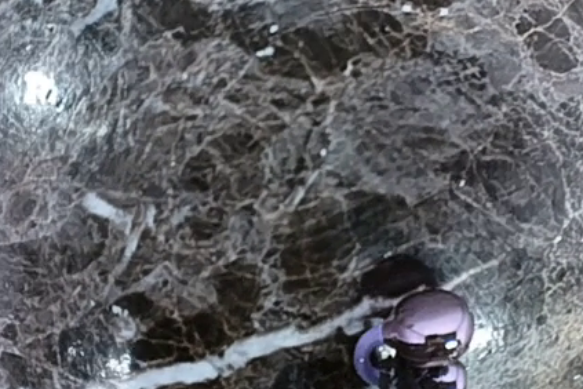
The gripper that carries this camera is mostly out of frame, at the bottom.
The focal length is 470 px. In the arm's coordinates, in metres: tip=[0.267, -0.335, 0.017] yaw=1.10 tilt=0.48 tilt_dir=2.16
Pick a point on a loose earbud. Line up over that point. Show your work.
Loose earbud: pixel (427, 326)
Spot straight below the gripper: (339, 369)
Offset right in the image ≈ 0.014 m
Offset up in the image ≈ 0.015 m
Image right, in the arm's axes = (cos(yaw), sin(yaw)) = (cos(1.10), sin(1.10)) = (0.454, 0.891)
Image up, in the arm's axes = (-sin(yaw), cos(yaw)) = (-0.891, 0.454)
Move = offset right × image right + offset up × image up = 0.014 × (0.454, 0.891) + 0.015 × (-0.891, 0.454) = (-0.007, 0.019) m
Goal = tip + move = (0.267, -0.335) + (-0.007, 0.019) = (0.260, -0.316) m
Distance to move = √((-0.007)² + 0.019²) = 0.02025 m
Lined up before the move (within 0.02 m)? 0.02025 ≥ 0.02, so no
